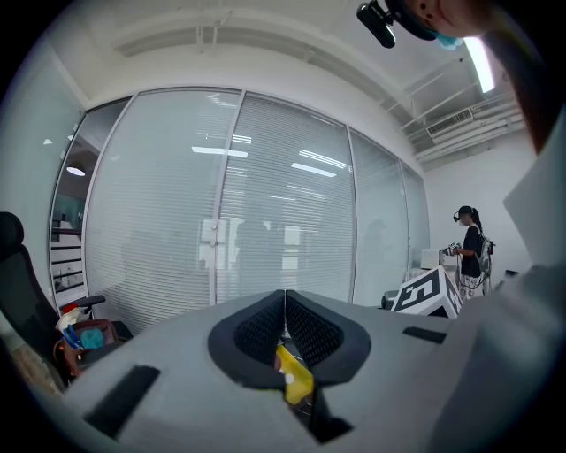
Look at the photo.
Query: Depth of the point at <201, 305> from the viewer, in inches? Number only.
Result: 25.9
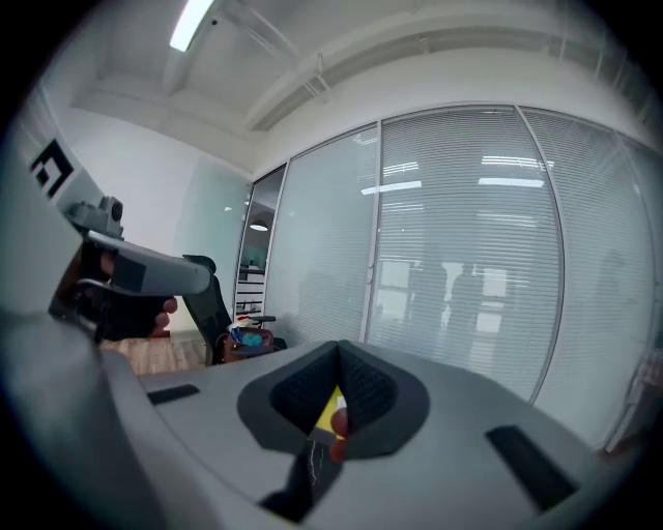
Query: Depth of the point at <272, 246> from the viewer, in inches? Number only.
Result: 58.8
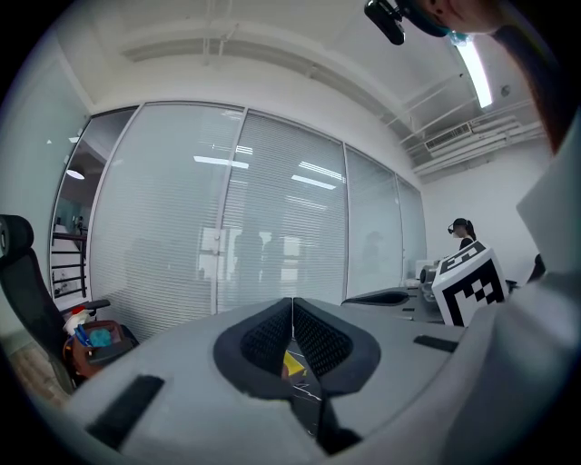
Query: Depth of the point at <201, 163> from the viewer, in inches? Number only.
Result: 32.2
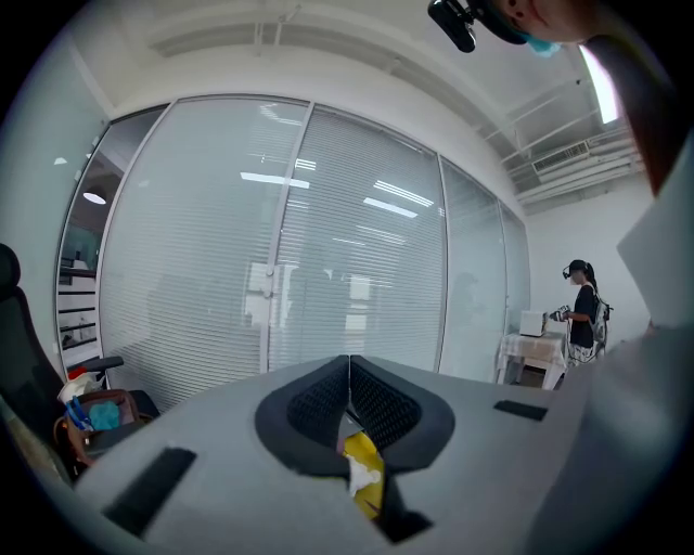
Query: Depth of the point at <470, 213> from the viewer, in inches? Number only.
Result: 46.9
